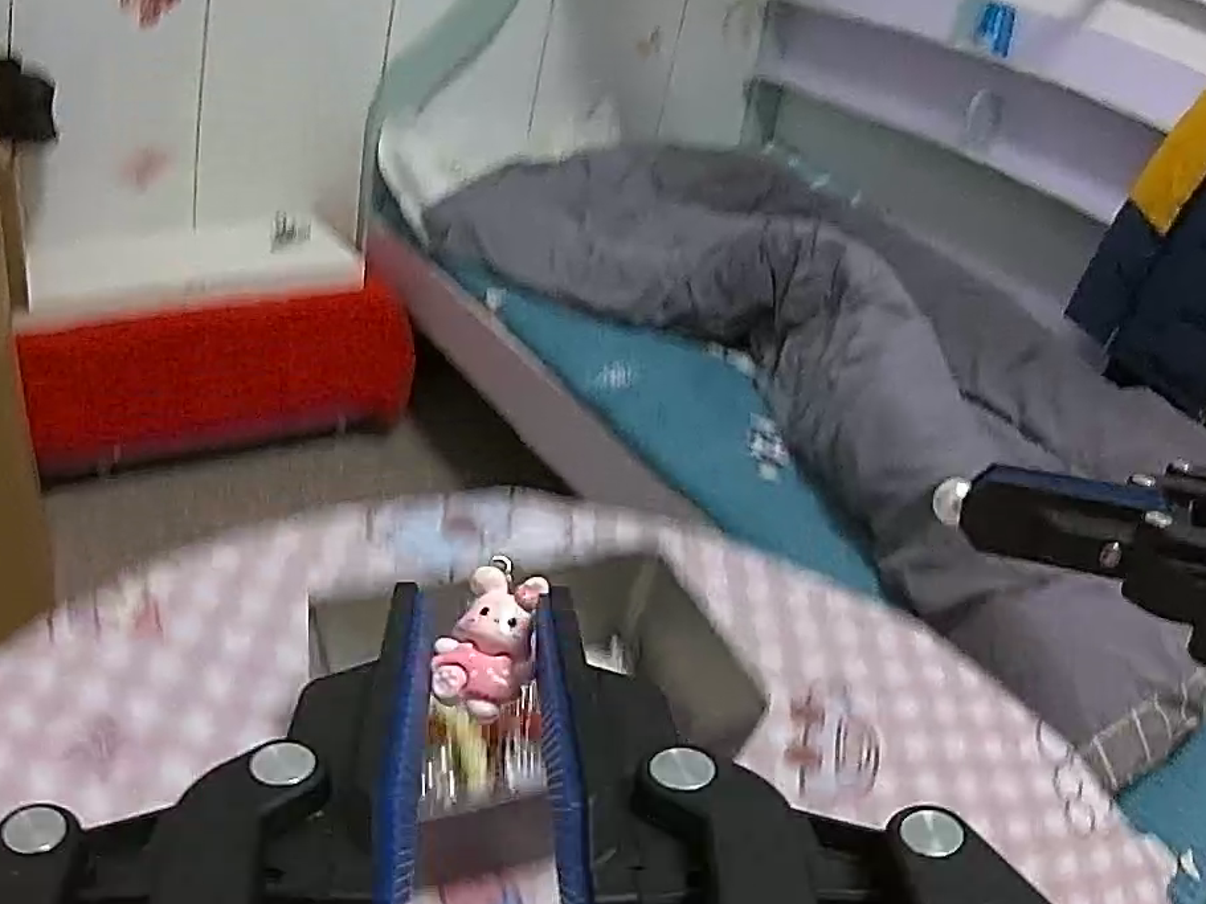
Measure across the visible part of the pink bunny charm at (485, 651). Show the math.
Actual span ≈ 2.3 cm
Endpoints: (468, 710), (507, 576)
Apparent span = sqrt((507 - 468)^2 + (710 - 576)^2) = 140 px
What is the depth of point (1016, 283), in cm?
159.7
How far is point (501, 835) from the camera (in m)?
0.230
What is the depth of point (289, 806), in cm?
7.3
